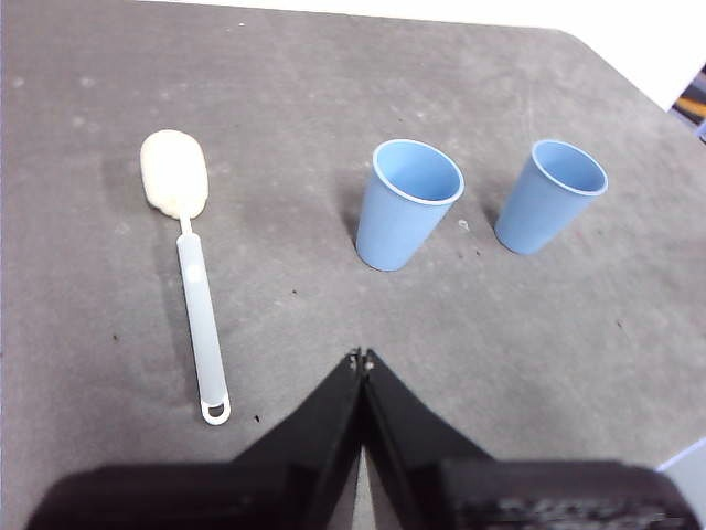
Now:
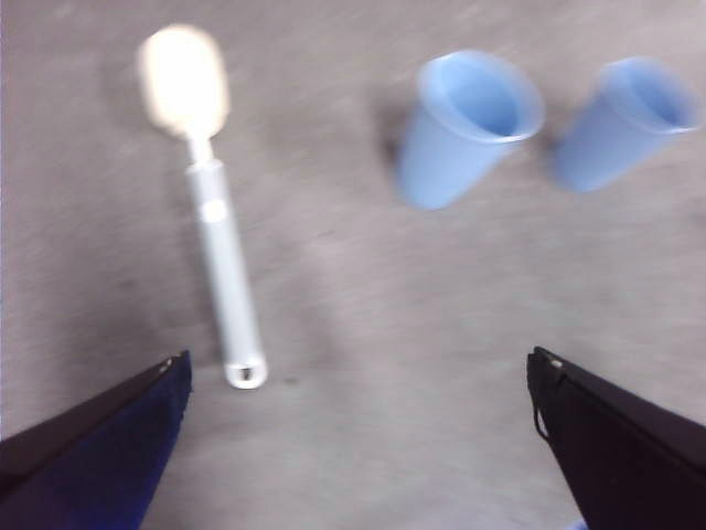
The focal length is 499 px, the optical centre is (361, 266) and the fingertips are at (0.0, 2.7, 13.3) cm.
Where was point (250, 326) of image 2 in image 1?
[219, 370]
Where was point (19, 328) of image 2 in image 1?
[17, 377]
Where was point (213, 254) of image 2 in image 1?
[190, 309]
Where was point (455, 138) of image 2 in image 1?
[398, 202]
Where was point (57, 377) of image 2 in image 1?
[48, 416]
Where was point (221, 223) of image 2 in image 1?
[199, 283]
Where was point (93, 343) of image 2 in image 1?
[80, 387]
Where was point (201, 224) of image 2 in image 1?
[182, 285]
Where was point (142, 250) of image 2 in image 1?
[130, 309]
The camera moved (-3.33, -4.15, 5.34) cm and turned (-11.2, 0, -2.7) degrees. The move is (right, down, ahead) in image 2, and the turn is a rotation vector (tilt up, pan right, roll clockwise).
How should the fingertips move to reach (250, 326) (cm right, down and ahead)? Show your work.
Match in image 1: (219, 370)
Lens distortion: small
Corrected for the turn = (219, 370) rotated by (11.2, 0, 2.7) degrees = (219, 264)
Shift in y = 264 - 326 = -62 px
Pixels from centre = 264 - 266 = -2 px
Depth = (focal length × move down - pixels from centre × move ahead) / shift = (499 × (-4.15) - (-2) × 5.34) / (-62) = (-2070.85 - (-10.68)) / (-62) = -2060.17 / (-62) = 33.2 cm
Right of the camera = (x - centre x) × depth / focal length = (250 - 361) × 33.2 / 499 = -7.4 cm
Down from the camera = (y - centre y) × depth / focal length = (326 - 266) × 33.2 / 499 = 4.0 cm
From the fingertips = (right, down, depth) - fingertips = (-7.4, 4.0, 33.2) - (0.0, 2.7, 13.3) = (-7.4, 1.3, 19.9) cm
Between the fingers? no
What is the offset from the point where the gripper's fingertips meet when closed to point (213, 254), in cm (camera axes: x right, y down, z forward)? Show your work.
Match in image 1: (190, 309)
Lens distortion: small
Corrected for the turn = (190, 309) rotated by (11.2, 0, 2.7) degrees = (190, 203)
Shift in y = 203 - 254 = -51 px
Pixels from centre = 203 - 266 = -63 px
Depth = (focal length × move down - pixels from centre × move ahead) / shift = (499 × (-4.15) - (-63) × 5.34) / (-51) = (-2070.85 - (-336.42)) / (-51) = -1734.43 / (-51) = 34.0 cm
Right of the camera = (x - centre x) × depth / focal length = (213 - 361) × 34.0 / 499 = -10.1 cm
Down from the camera = (y - centre y) × depth / focal length = (254 - 266) × 34.0 / 499 = -0.8 cm
From the fingertips = (right, down, depth) - fingertips = (-10.1, -0.8, 34.0) - (0.0, 2.7, 13.3) = (-10.1, -3.5, 20.7) cm
Between the fingers? no
